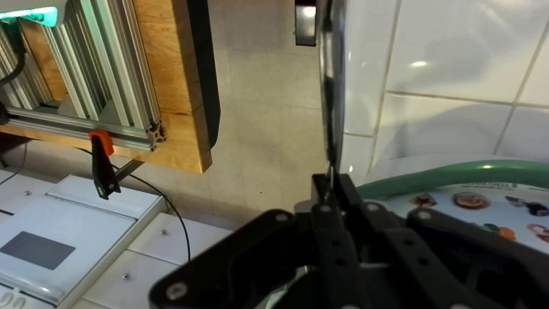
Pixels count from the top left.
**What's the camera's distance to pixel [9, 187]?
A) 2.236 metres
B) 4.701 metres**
A)

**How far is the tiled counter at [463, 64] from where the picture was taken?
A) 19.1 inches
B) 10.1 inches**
B)

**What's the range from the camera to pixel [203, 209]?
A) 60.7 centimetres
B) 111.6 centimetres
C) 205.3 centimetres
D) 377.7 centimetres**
C)

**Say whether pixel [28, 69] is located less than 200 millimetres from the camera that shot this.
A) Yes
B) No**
B)

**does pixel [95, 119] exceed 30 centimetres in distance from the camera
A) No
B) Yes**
B)

